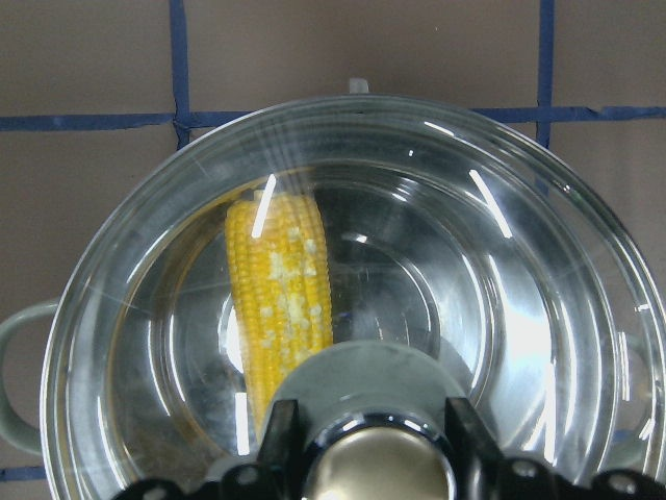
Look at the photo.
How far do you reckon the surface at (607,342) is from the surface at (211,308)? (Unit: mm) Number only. 206
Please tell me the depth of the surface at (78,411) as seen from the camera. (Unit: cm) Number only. 19.3
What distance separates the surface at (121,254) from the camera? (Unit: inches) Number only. 7.5
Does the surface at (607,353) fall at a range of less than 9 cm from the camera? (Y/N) N
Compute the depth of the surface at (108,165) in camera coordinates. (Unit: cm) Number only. 31.2
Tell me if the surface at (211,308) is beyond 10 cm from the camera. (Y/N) Y
